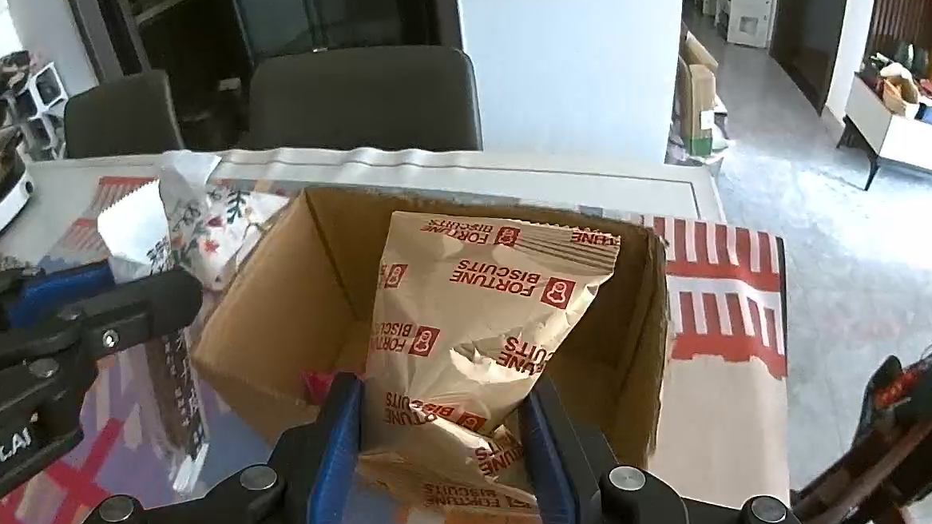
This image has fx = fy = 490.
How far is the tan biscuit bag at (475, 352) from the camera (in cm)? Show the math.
Actual size: about 6.0 cm
Edges: (444, 477), (508, 220)
Size in the image = sqrt((508 - 444)^2 + (477 - 220)^2) = 265 px
Depth = focal length * actual size / size in the image = 490 * 6.0 / 265 = 11.1 cm
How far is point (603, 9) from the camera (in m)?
1.13
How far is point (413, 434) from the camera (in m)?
0.10
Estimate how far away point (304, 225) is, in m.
0.33
